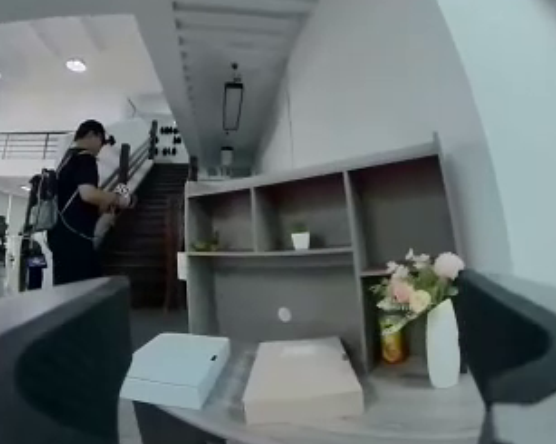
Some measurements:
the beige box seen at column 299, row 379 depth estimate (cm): 60.9
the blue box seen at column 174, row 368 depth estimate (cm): 68.1
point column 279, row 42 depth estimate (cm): 223.8
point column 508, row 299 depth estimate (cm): 7.3
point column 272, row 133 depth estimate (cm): 339.6
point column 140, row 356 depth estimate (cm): 73.9
